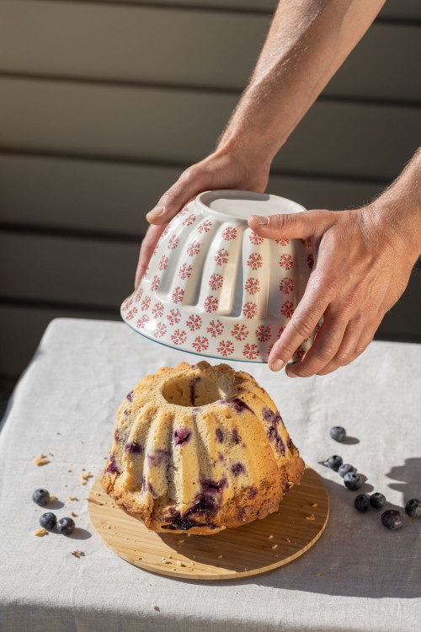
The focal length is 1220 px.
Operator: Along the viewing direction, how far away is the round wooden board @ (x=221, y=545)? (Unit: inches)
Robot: 44.7 in.
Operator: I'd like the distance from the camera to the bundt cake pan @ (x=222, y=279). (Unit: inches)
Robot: 43.9 in.
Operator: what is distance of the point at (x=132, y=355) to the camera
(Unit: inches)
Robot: 58.7 in.
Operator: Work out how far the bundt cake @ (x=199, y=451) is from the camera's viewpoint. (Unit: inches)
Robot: 44.8 in.
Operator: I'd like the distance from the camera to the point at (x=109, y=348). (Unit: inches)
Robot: 59.4 in.
